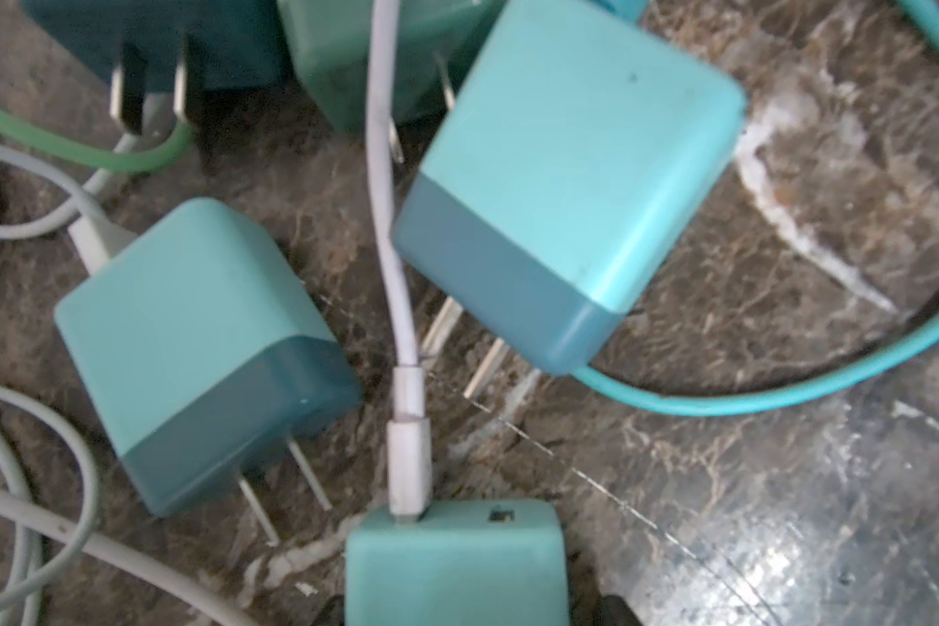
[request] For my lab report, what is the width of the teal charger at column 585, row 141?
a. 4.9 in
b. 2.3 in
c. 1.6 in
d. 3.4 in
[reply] c
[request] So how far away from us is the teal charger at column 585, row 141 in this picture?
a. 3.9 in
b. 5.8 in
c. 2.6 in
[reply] c
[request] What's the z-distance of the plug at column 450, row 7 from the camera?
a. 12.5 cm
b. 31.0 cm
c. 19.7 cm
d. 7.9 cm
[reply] d
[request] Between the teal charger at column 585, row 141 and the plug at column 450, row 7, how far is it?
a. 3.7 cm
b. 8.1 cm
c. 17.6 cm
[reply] a
